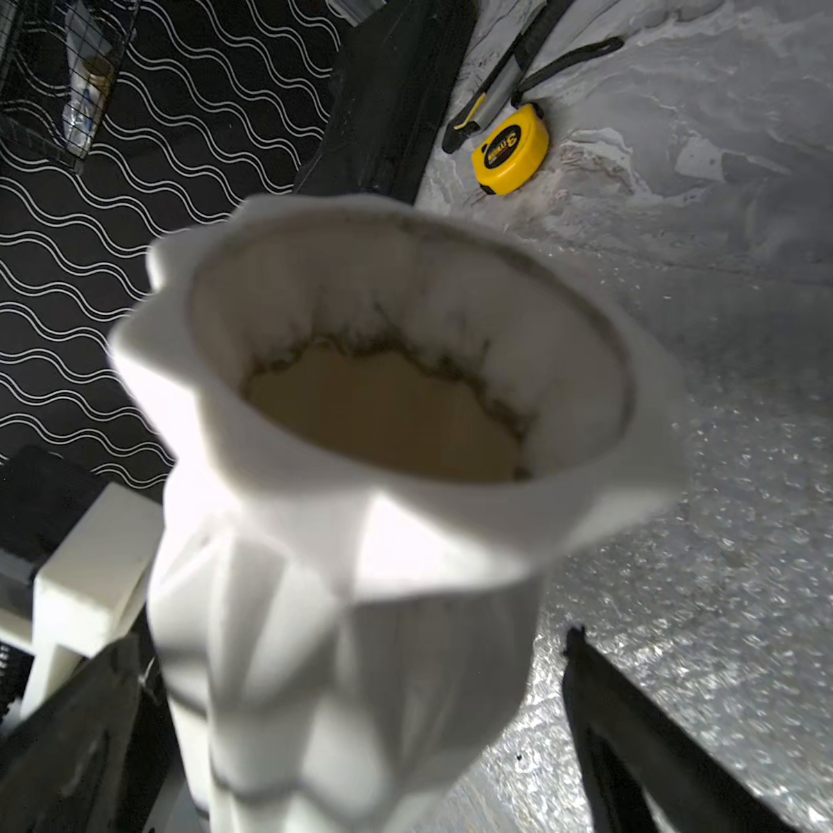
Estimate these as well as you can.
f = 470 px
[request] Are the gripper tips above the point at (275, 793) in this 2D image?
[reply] Yes.
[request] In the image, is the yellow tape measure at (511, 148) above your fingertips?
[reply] Yes.
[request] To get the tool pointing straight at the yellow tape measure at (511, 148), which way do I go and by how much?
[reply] Right 0.119 m, then up 0.096 m.
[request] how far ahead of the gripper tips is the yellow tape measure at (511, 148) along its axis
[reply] About 0.354 m.
